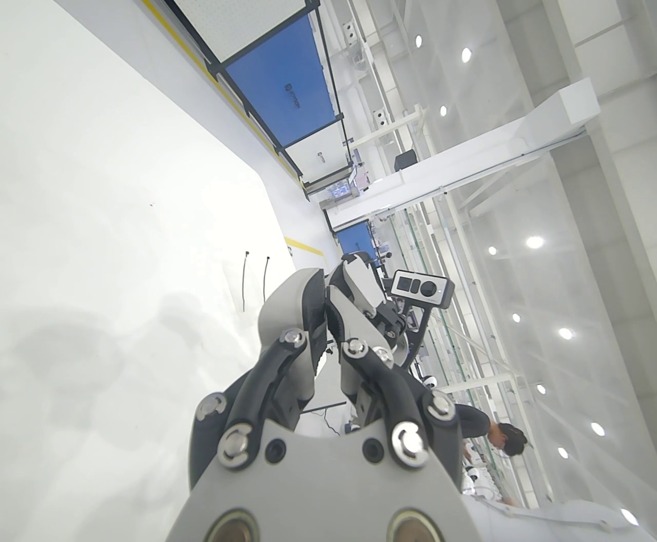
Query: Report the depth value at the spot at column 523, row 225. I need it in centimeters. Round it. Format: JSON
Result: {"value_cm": 313}
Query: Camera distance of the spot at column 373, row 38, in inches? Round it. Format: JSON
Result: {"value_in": 162}
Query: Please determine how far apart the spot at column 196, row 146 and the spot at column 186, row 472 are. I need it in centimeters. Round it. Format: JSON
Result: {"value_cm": 47}
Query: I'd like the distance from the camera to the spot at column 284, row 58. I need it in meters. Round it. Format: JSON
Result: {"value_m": 1.81}
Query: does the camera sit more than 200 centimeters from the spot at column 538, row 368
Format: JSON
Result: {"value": true}
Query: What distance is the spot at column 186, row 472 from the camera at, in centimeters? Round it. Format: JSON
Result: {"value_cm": 22}
